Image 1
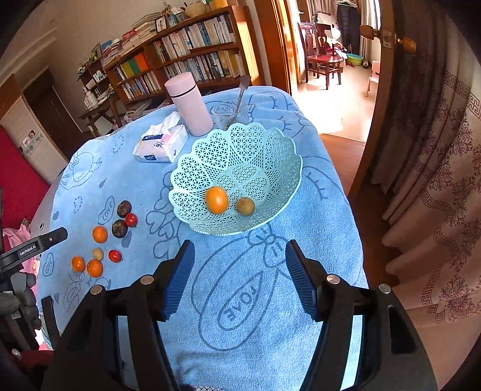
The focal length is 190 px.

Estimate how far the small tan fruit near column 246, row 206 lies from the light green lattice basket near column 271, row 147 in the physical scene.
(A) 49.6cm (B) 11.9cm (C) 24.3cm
(B)

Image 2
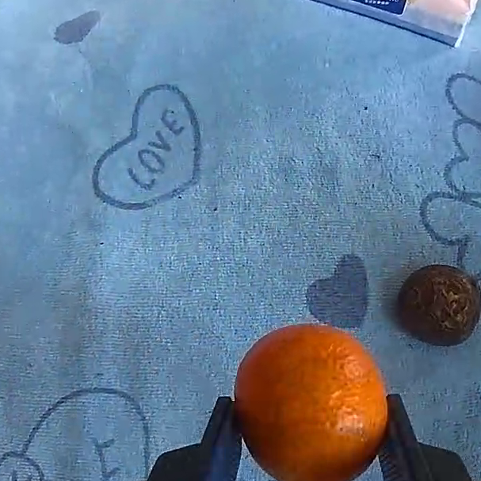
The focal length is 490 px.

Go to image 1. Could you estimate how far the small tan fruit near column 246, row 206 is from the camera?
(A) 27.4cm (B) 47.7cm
(A)

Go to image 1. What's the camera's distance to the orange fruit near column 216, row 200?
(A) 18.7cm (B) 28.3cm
(B)

